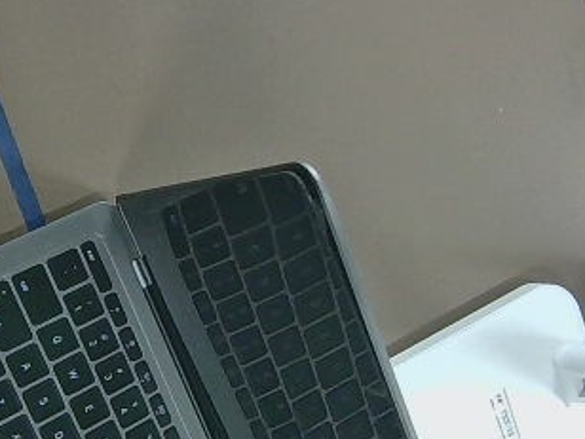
camera to the spot at pixel 563,270 distance pls
Use a full sentence. The distance from the camera to the spot at pixel 563,270 comes out to 59.7 centimeters.
Estimate the true distance between the spot at pixel 73,426 and the spot at pixel 266,348. Answer in a sentence. The spot at pixel 266,348 lies at a distance from the spot at pixel 73,426 of about 11.9 centimeters.
What's the camera's distance to the spot at pixel 266,348? Answer in a sentence. The z-distance from the camera to the spot at pixel 266,348 is 37.5 centimeters.
Is the spot at pixel 73,426 less than 74 centimeters out from the lens? Yes or no? yes
